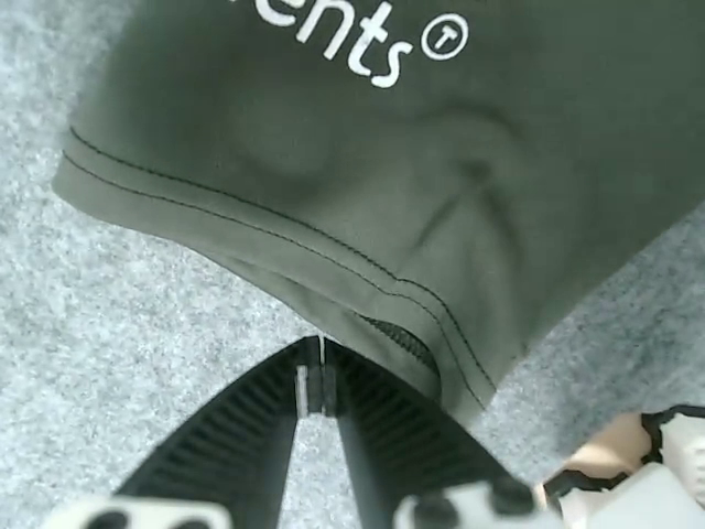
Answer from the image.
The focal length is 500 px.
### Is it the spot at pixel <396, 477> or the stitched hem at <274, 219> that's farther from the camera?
The stitched hem at <274, 219>.

